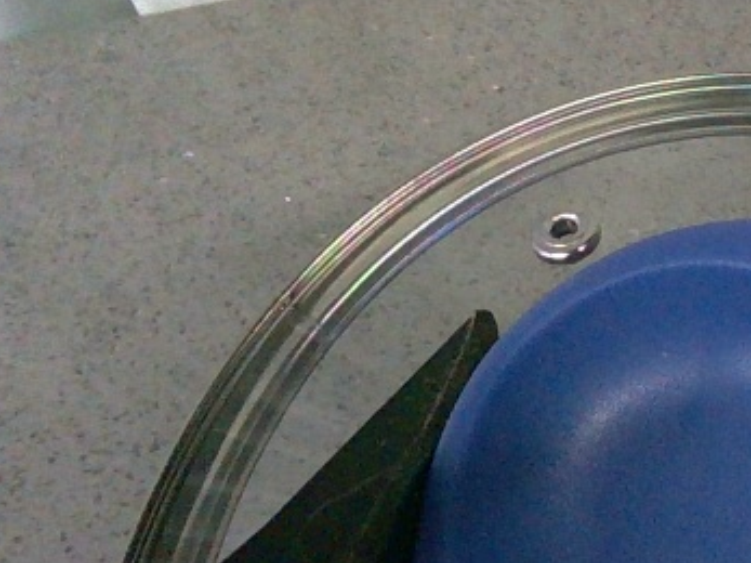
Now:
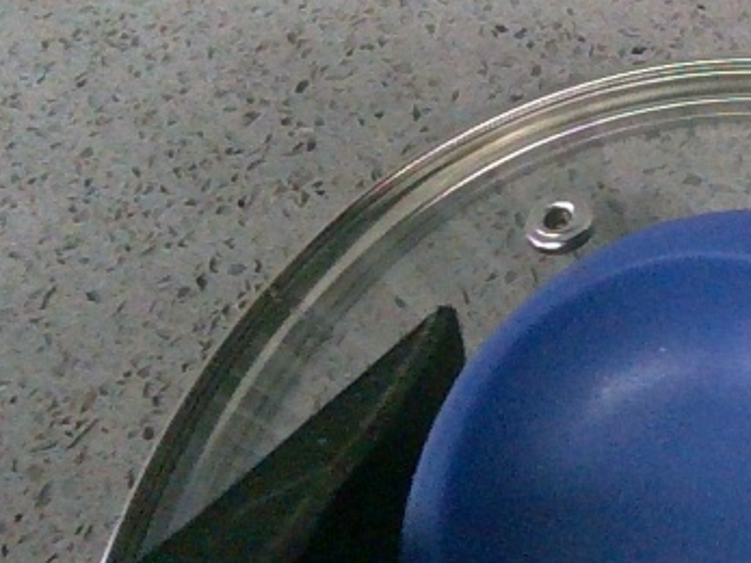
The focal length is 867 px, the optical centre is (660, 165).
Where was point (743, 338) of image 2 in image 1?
moved
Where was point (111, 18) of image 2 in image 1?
out of view
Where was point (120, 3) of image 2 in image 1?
out of view
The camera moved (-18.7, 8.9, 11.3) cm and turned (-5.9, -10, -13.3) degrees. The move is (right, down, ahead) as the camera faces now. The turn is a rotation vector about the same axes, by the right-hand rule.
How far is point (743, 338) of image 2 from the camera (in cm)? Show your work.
Same point in image 1: it moved, so can't triangulate
Depth by eye ~ 7.7 cm
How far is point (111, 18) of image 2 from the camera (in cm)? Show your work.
Same point in image 1: out of view, so can't triangulate
Depth by eye ~ 17.4 cm
